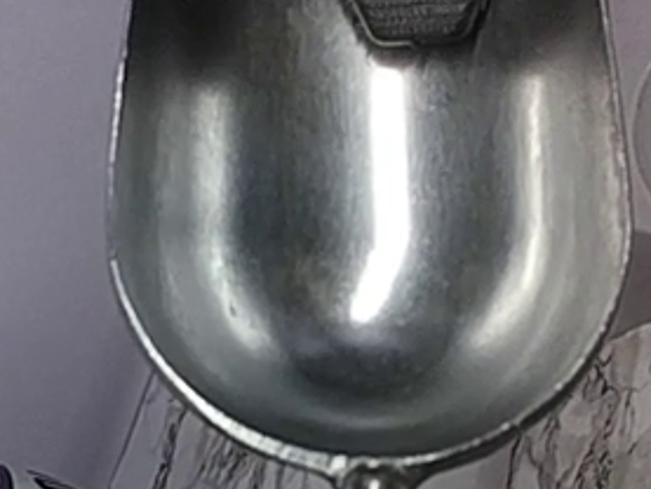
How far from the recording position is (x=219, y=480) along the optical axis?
1.550ft

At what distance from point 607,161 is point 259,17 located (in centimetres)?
5.6

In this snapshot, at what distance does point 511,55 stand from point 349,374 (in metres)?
0.054

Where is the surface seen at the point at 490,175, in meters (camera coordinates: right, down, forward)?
(0.024, -0.010, 0.113)

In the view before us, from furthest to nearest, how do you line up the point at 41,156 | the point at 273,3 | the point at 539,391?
the point at 41,156
the point at 273,3
the point at 539,391

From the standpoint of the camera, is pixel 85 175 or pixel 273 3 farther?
pixel 85 175

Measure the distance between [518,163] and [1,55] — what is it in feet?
1.802

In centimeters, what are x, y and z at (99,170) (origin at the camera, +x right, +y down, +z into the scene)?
(-17.8, -6.2, 61.4)

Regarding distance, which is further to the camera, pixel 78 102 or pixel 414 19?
pixel 78 102

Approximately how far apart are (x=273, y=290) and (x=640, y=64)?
0.788ft

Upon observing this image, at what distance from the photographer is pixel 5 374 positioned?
0.568m

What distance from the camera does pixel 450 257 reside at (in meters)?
0.111

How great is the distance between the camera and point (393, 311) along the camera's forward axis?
0.357ft

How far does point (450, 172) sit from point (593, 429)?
217 mm

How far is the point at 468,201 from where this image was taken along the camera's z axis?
0.370ft

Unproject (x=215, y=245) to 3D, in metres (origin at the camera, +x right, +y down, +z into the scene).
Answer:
(-0.015, 0.000, 0.110)

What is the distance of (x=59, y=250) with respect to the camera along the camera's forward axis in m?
0.596

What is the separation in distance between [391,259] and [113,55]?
563 mm

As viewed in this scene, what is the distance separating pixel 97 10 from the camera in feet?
2.012

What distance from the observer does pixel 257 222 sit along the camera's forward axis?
0.112 meters

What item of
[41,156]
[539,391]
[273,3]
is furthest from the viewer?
[41,156]

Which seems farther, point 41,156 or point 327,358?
point 41,156

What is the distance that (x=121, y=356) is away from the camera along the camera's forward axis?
62.2 centimetres
